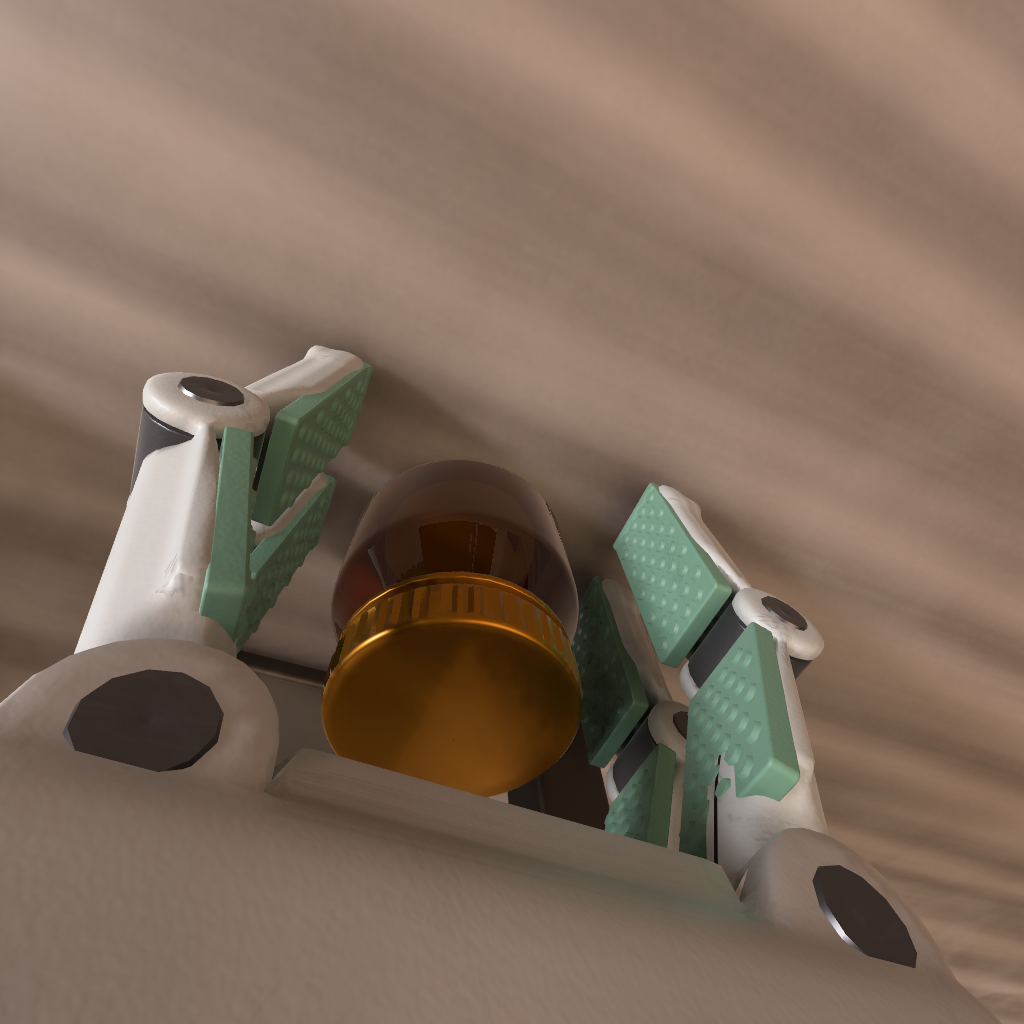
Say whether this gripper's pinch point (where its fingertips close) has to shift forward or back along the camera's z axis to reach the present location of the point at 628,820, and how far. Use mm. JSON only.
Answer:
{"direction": "back", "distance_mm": 36}

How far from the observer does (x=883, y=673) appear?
187 mm

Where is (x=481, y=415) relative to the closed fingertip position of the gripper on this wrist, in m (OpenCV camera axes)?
(0.001, -0.030, 0.007)

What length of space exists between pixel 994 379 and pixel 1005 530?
51 mm

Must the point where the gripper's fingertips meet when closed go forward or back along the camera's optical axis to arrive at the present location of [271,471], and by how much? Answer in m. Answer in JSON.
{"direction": "back", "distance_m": 0.042}

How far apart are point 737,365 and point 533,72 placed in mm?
75

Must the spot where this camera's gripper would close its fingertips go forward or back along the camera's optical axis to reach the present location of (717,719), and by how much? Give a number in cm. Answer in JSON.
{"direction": "back", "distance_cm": 4.8}

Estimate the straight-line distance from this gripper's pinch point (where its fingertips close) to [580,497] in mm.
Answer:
34

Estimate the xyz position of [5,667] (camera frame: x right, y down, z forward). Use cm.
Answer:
(-14.9, 4.6, 16.2)

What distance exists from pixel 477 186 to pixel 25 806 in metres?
0.12

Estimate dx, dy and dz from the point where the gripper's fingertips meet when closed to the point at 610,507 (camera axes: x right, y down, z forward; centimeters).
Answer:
(3.5, -0.7, 2.1)

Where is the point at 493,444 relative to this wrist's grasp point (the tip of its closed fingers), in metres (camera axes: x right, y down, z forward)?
(0.004, -0.023, 0.010)

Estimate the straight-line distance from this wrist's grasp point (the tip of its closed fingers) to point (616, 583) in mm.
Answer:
43

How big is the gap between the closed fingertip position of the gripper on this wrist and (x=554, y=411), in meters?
0.04

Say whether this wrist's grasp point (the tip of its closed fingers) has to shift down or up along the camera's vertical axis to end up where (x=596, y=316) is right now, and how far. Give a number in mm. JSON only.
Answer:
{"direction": "up", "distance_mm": 51}

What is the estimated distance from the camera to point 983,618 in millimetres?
178

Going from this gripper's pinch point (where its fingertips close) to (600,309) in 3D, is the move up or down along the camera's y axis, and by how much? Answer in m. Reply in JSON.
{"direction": "up", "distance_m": 0.052}

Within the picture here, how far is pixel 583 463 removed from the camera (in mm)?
143

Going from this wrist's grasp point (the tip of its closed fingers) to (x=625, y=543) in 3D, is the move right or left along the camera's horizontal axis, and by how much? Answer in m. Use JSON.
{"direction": "right", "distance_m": 0.037}

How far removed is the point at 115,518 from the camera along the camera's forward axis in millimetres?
142
